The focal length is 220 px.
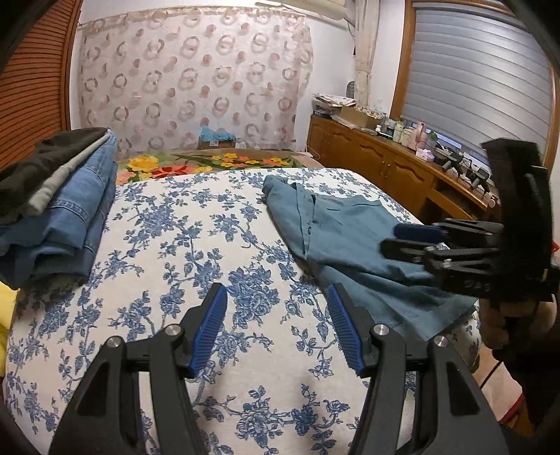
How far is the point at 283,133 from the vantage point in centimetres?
205.5

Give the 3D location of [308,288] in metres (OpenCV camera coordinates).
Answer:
(0.030, 0.057, 0.213)

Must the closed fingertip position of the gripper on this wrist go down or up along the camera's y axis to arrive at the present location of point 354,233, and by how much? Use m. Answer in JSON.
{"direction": "up", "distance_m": 0.033}

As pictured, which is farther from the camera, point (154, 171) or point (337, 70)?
point (337, 70)

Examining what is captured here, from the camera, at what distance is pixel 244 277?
21.3 centimetres

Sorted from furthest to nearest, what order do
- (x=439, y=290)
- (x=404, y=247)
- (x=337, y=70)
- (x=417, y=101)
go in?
1. (x=337, y=70)
2. (x=417, y=101)
3. (x=439, y=290)
4. (x=404, y=247)

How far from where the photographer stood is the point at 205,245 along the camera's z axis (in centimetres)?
24.1

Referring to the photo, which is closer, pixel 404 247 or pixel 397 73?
pixel 404 247

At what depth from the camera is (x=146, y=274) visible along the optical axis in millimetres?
192

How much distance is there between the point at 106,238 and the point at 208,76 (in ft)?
6.327

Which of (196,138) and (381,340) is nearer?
(381,340)

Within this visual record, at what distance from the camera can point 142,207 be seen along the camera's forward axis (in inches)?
11.09

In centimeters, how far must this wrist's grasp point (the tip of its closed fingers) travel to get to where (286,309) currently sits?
7.0

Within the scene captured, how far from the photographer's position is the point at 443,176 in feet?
3.145

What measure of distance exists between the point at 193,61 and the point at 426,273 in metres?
2.124

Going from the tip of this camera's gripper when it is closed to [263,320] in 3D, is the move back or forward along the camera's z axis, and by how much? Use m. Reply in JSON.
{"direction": "forward", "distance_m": 0.047}

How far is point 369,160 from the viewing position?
1495mm

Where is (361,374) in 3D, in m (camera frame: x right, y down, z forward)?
(0.030, 0.052, 0.062)

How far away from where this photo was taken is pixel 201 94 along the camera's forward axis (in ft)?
5.127

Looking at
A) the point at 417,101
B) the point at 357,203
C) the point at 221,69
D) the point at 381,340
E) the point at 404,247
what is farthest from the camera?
the point at 221,69

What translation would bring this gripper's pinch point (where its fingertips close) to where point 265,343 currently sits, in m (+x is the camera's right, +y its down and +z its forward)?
(-0.010, 0.056, 0.029)

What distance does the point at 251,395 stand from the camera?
0.122m

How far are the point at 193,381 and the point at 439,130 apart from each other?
1.996 m

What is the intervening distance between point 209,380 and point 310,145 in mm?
2391

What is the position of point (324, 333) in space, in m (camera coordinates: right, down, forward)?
(0.041, 0.090, 0.173)

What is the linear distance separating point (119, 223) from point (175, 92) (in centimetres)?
185.3

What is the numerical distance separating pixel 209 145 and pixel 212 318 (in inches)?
73.73
